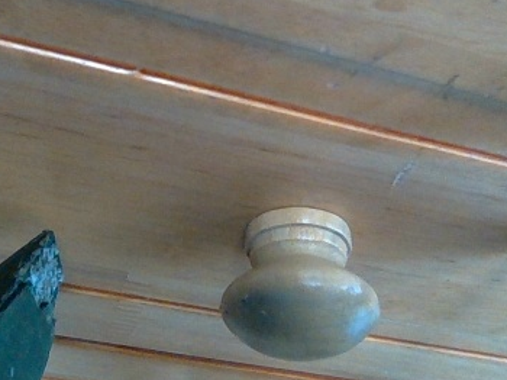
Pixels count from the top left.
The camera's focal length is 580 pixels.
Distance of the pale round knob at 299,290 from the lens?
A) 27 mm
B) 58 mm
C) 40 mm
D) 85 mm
D)
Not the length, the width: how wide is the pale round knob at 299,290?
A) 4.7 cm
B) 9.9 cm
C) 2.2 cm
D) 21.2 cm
C)
